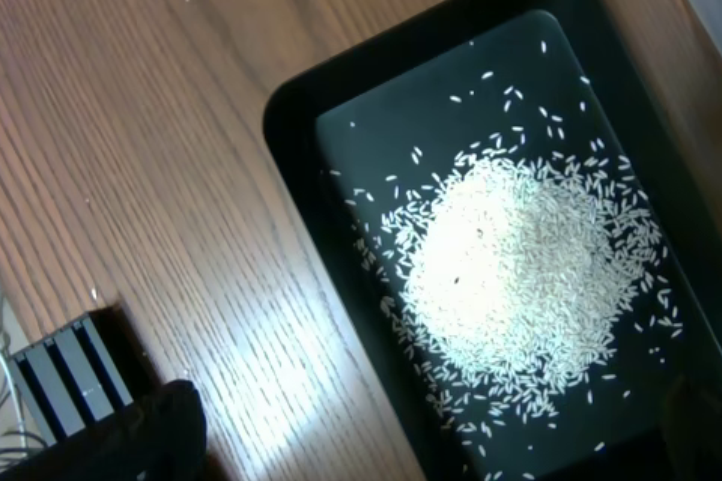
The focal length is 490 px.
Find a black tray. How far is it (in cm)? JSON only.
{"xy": [298, 127], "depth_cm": 28.1}
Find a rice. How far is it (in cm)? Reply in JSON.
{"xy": [524, 286], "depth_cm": 28.2}
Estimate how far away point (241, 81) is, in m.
0.294
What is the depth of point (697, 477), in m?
0.080
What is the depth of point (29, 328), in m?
0.302
